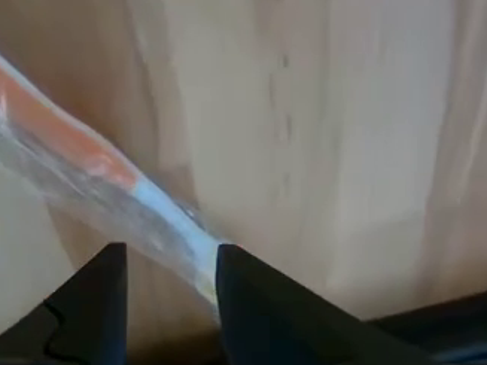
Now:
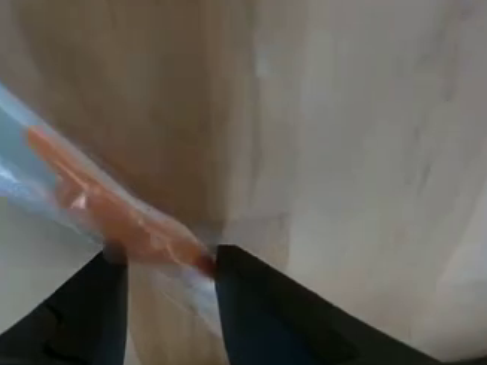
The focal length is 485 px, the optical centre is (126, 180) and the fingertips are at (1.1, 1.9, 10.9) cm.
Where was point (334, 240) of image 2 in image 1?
[233, 187]
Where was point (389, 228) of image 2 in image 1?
[276, 176]
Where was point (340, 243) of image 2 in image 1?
[239, 190]
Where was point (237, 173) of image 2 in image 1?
[140, 125]
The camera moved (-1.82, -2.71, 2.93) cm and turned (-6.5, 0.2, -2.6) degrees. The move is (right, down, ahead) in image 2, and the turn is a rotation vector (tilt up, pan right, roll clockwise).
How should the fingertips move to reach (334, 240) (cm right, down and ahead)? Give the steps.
Match in image 1: (233, 187)
Lens distortion: small
Corrected for the turn = (233, 187) rotated by (6.5, -0.2, 2.6) degrees = (232, 137)
Parallax in y = 137 - 240 = -103 px
Pixels from centre = 137 - 180 = -43 px
Depth = (focal length * move down - pixels from centre * move ahead) / parallax = (485 * (-2.71) - (-43) * 2.93) / (-103) = (-1314.35 - (-125.99)) / (-103) = -1188.36 / (-103) = 11.5 cm
Right of the camera = (x - centre x) * depth / focal length = (334 - 126) * 11.5 / 485 = 4.9 cm
Down from the camera = (y - centre y) * depth / focal length = (240 - 180) * 11.5 / 485 = 1.4 cm
Offset = (right, down, depth) - fingertips = (4.9, 1.4, 11.5) - (1.1, 1.9, 10.9) = (3.8, -0.5, 0.6) cm
Between the fingers? maybe
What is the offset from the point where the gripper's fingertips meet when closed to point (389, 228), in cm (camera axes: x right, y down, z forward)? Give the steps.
Match in image 1: (276, 176)
Lens distortion: small
Corrected for the turn = (276, 176) rotated by (6.5, -0.2, 2.6) degrees = (276, 128)
Parallax in x = 276 - 389 = -113 px
Pixels from centre = 276 - 126 = 150 px
Depth = (focal length * move right - pixels from centre * move ahead) / parallax = (485 * (-1.82) - 150 * 2.93) / (-113) = (-882.7 - 439.5) / (-113) = -1322.2 / (-113) = 11.7 cm
Right of the camera = (x - centre x) * depth / focal length = (389 - 126) * 11.7 / 485 = 6.3 cm
Down from the camera = (y - centre y) * depth / focal length = (228 - 180) * 11.7 / 485 = 1.2 cm
Offset = (right, down, depth) - fingertips = (6.3, 1.2, 11.7) - (1.1, 1.9, 10.9) = (5.2, -0.7, 0.8) cm
Between the fingers? no
